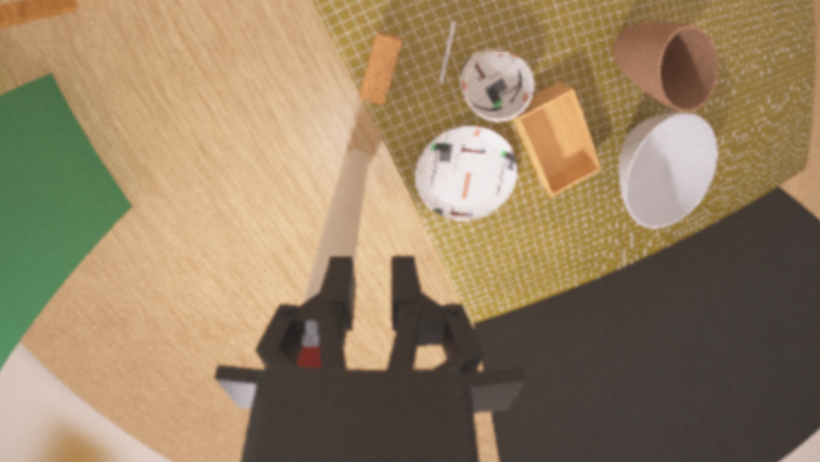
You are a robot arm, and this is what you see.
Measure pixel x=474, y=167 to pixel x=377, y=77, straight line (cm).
18.0 centimeters
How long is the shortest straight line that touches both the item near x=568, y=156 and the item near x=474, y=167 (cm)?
2.0 centimeters
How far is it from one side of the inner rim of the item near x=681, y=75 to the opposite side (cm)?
9.2 centimeters
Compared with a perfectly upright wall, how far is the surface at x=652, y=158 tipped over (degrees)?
90°
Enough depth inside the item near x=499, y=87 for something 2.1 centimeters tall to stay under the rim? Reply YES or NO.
YES
